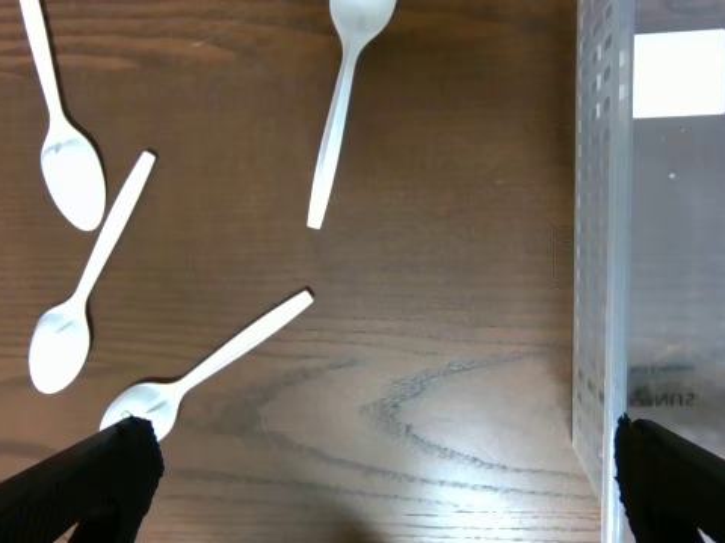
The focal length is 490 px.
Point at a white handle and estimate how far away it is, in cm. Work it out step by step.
Position in the image: (130, 190)
Endpoints: (76, 299), (150, 152)
Span in pixels = sqrt((150 - 76)^2 + (299 - 152)^2) = 165 px
Real span: about 10.4 cm
Depth = focal length * real span / span in pixels = 490 * 10.4 / 165 = 30.9 cm
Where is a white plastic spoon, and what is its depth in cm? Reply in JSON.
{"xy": [61, 337], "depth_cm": 30.6}
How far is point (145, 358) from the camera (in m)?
0.305
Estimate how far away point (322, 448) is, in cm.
30.0
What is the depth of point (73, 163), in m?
0.296
